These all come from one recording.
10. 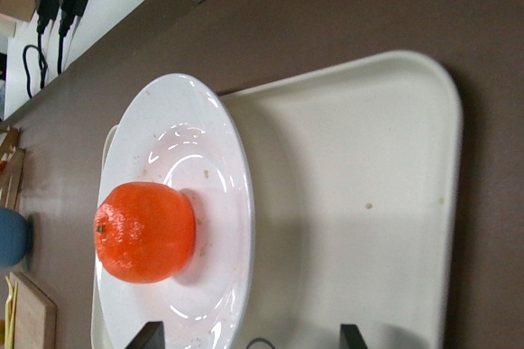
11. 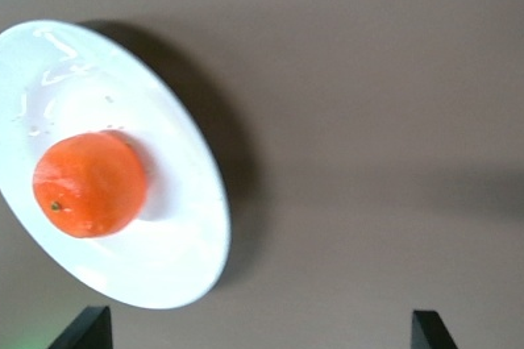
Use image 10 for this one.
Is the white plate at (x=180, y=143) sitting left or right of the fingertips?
Left, judging by the image.

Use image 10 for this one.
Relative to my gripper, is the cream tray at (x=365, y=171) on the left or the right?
Right.

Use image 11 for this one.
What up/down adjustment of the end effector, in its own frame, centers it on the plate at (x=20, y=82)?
Around 7.5 cm up, I think.

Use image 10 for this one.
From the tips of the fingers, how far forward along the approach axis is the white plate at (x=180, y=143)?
11.4 cm.

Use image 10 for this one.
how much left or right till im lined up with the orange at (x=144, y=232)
7.5 cm to the left, approximately.

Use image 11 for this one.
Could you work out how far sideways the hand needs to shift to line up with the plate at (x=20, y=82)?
My estimate is 18.2 cm to the left.

